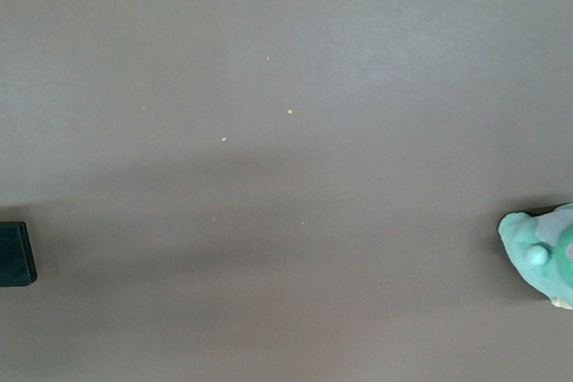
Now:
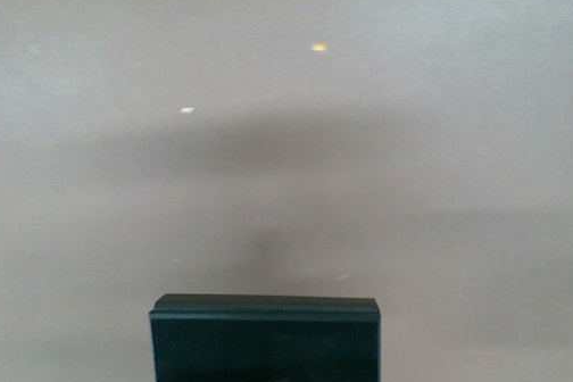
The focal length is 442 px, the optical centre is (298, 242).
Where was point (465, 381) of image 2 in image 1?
[367, 276]
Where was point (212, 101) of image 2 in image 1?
[239, 135]
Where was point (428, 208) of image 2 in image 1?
[344, 186]
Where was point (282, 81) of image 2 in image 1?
[274, 126]
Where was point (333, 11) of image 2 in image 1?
[298, 96]
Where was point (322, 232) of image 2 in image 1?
[293, 199]
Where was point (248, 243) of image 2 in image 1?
[255, 206]
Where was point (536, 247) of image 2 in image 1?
[394, 204]
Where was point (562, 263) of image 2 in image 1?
[406, 211]
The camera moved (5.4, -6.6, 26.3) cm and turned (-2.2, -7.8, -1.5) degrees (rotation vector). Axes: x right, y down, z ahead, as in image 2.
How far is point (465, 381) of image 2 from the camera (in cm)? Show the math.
In image 1: (367, 276)
Lens distortion: small
Without the rotation = (367, 276) rotated by (2.2, 7.8, 1.5) degrees = (429, 262)
Parallax in y = 262 - 381 = -119 px
Pixels from centre = 262 - 242 = 20 px
Depth = (focal length * move down - pixels from centre * move ahead) / parallax = (442 * (-6.6) - 20 * 26.3) / (-119) = (-2917.2 - 526) / (-119) = -3443.2 / (-119) = 28.9 cm
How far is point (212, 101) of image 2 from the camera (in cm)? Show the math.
In image 1: (239, 135)
Lens distortion: small
Without the rotation = (239, 135) rotated by (2.2, 7.8, 1.5) degrees = (302, 117)
Parallax in x = 302 - 212 = 90 px
Pixels from centre = 302 - 298 = 4 px
Depth = (focal length * move right - pixels from centre * move ahead) / parallax = (442 * 5.4 - 4 * 26.3) / 90 = (2386.8 - 105.2) / 90 = 2281.6 / 90 = 25.4 cm
